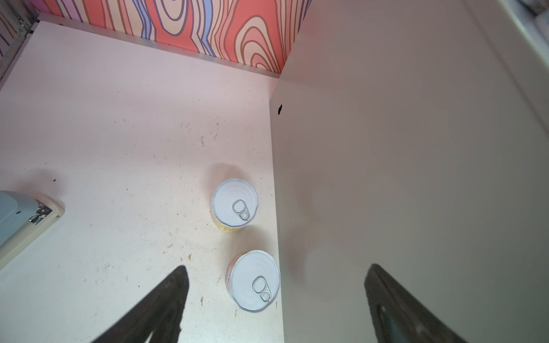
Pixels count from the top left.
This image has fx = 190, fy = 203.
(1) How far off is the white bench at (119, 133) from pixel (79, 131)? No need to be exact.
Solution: 0.06 metres
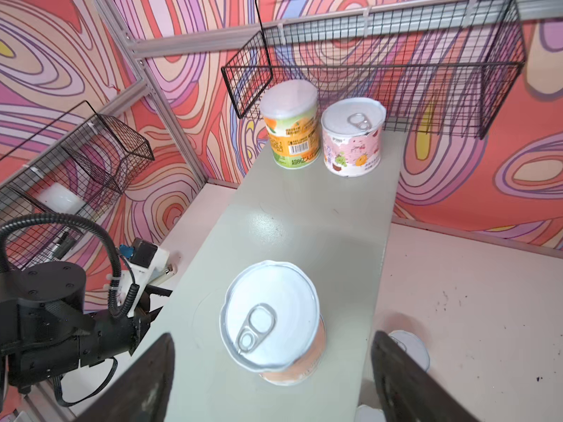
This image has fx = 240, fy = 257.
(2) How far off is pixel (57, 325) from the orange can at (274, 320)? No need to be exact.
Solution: 0.23 metres
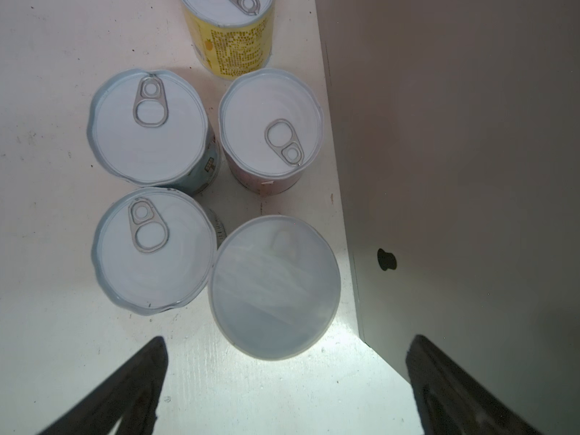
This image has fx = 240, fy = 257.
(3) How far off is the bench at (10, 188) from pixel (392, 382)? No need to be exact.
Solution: 0.37 metres
